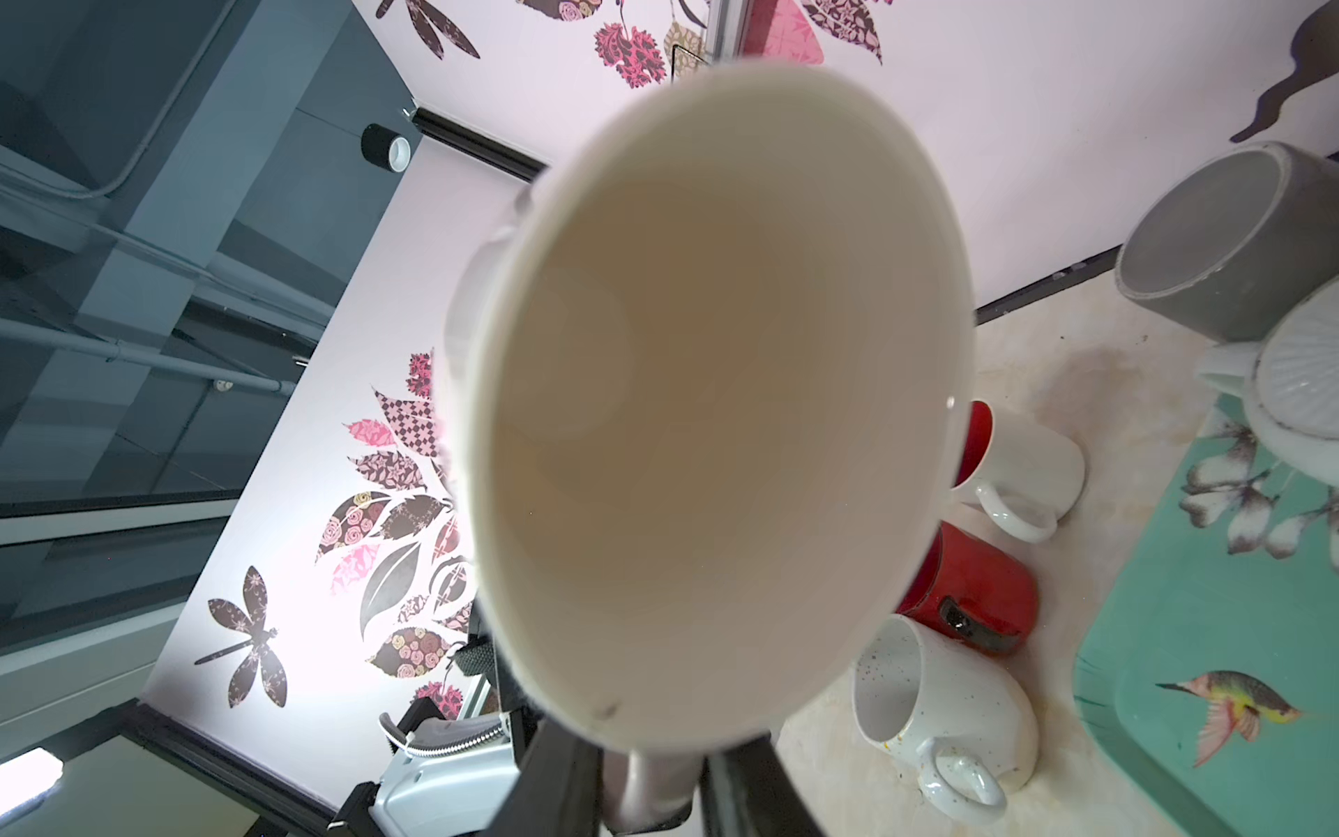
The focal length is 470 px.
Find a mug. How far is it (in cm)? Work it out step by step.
Position in the image: (941, 707)
Edge pixels: (908, 765), (987, 659)
Size in the image = sqrt((987 - 908)^2 + (765 - 659)^2) = 132 px
Real size: about 9.2 cm
Distance from the camera = focal length * real size / size in the image = 470 * 9.2 / 132 = 32.8 cm
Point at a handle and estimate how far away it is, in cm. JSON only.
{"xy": [1006, 518], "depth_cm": 36.3}
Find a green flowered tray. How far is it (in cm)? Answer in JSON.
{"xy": [1206, 667], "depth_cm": 25.9}
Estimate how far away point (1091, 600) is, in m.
0.34
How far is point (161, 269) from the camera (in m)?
1.76
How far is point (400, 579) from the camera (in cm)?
77.7
